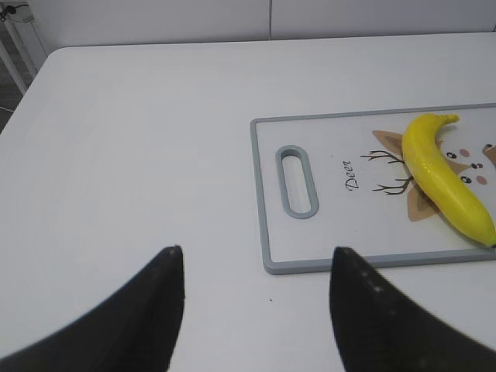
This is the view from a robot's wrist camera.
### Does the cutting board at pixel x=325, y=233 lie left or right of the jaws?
Confirmed: right.

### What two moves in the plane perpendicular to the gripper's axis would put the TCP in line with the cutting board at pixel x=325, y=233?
Move 7.6 cm right and 12.8 cm down.

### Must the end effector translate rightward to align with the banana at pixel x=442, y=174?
yes

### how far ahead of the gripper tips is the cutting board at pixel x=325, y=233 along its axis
25.4 cm in the pointing direction.

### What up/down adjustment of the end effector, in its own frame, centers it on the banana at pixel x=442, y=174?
You'd move 7.0 cm down.

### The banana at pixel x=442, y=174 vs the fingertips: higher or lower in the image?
The banana at pixel x=442, y=174 is higher in the image.

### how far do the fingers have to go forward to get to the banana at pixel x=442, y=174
Something like 27.8 cm.

